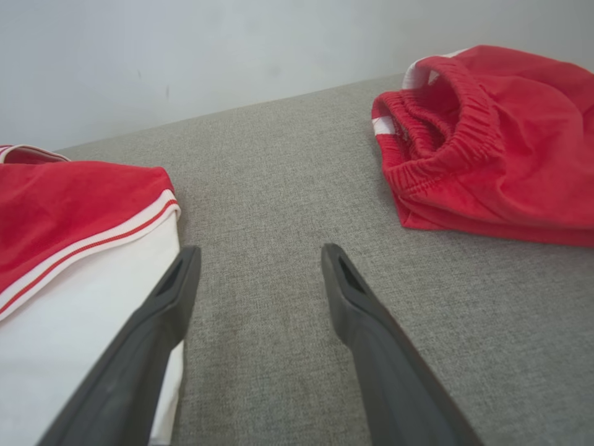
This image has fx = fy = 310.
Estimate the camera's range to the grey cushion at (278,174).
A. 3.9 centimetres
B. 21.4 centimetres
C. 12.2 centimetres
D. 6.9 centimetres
B
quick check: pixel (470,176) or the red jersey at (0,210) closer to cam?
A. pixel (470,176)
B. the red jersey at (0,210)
A
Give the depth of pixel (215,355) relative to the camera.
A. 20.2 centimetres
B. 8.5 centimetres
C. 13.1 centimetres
C
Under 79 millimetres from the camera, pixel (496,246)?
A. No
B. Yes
A
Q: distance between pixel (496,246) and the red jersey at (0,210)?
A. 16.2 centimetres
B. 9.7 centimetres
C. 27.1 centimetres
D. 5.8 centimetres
C
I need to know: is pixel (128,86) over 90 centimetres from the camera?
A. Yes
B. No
B
